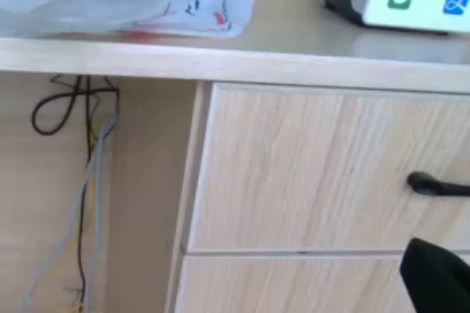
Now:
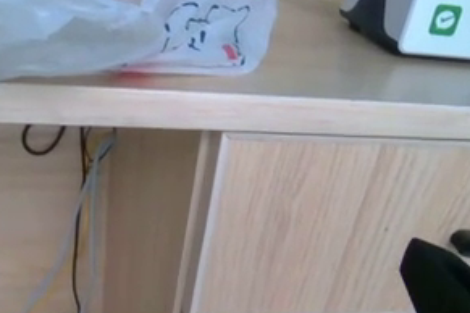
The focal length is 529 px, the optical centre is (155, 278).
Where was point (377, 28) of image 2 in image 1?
[346, 5]
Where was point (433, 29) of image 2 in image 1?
[391, 4]
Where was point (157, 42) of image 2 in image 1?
[161, 6]
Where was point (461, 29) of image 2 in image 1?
[414, 4]
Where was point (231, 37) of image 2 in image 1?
[220, 7]
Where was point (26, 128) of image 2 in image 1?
[37, 107]
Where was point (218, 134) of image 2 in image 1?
[210, 84]
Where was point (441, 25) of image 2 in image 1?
[398, 0]
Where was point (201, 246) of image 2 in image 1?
[197, 182]
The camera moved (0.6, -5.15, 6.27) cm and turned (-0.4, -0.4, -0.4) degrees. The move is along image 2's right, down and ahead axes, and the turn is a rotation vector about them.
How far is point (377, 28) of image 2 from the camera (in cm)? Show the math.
In image 1: (346, 5)
Lens distortion: too large to triangulate
Depth ≈ 35.5 cm
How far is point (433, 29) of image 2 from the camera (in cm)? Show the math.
In image 1: (391, 4)
Lens distortion: too large to triangulate
Depth ≈ 32.9 cm
